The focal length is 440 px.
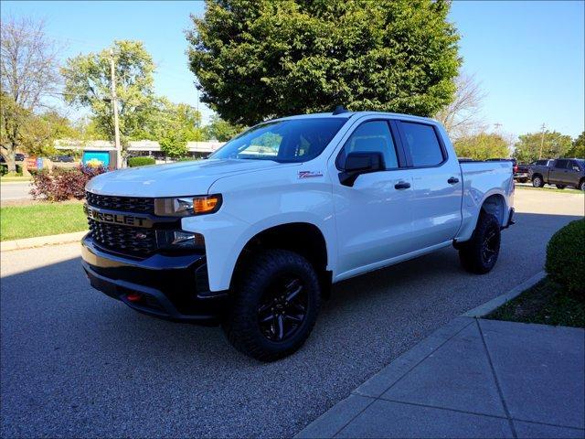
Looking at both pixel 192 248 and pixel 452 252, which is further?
pixel 452 252

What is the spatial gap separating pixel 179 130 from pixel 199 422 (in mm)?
62424

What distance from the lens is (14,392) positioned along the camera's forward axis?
301 cm

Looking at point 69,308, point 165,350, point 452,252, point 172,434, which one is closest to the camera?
point 172,434

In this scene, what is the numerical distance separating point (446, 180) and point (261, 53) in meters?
11.0

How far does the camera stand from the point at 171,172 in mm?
3180

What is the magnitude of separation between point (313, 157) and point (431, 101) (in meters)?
12.2

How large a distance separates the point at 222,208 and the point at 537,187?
3016 centimetres

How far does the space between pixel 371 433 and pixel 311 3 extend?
14.4m

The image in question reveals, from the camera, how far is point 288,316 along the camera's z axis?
11.1 ft

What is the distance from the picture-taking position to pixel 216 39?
15195 mm

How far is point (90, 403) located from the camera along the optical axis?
2.86m

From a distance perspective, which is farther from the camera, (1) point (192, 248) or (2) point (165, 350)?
(2) point (165, 350)

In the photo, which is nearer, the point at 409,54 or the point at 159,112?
the point at 409,54

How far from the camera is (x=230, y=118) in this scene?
57.2ft

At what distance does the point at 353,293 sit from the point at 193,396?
2554mm

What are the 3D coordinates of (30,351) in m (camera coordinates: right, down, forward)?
(-2.17, 1.10, 3.61)

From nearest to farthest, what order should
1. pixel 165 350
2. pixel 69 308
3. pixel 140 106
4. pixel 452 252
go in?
pixel 165 350, pixel 69 308, pixel 452 252, pixel 140 106

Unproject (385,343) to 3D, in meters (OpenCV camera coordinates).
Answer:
(0.78, 1.04, 3.65)

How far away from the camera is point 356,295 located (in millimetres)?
4949

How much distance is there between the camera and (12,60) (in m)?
35.9

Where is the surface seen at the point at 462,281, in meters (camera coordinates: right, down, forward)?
(2.12, 0.77, 5.45)

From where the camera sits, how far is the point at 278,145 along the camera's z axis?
412cm
